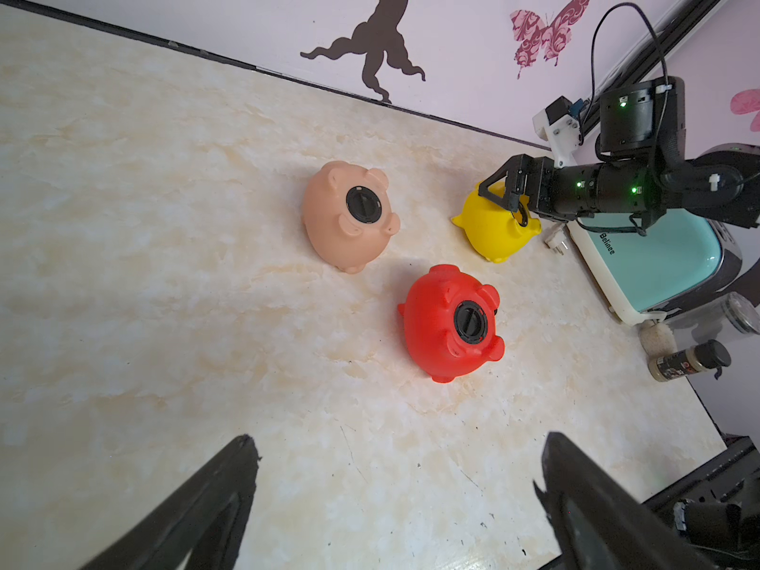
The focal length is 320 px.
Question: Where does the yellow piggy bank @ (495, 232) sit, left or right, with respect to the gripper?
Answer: Right.

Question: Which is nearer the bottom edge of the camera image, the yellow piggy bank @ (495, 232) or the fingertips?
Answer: The fingertips.

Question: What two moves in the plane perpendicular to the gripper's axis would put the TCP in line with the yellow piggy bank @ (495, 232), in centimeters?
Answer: Right 14.6 cm, down 7.3 cm.

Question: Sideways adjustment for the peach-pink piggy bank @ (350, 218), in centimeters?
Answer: Left 4.8 cm.

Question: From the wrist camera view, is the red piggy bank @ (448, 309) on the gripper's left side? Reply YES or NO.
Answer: NO.

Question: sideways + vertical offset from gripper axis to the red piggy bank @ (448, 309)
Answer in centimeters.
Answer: Right 5.4 cm, down 9.1 cm.

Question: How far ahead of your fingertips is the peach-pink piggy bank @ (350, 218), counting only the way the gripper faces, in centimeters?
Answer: Approximately 26.3 cm.

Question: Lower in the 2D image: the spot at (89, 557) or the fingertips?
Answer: The spot at (89, 557).

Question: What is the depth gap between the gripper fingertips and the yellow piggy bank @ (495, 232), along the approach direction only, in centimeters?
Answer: Approximately 37.8 cm.

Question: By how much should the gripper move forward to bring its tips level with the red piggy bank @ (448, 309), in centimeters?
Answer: Approximately 21.3 cm.

